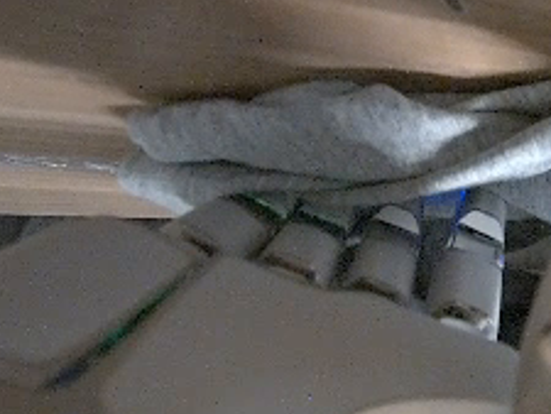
**Estimate how far from the lens the shorts @ column 481, row 143 is. No need to be exact.**
about 98 millimeters

**Report the depth value at point column 148, row 400. No need to be exact.**
about 67 millimeters

**Which of these two is further from the camera: point column 160, row 331, point column 454, row 128?**
point column 454, row 128

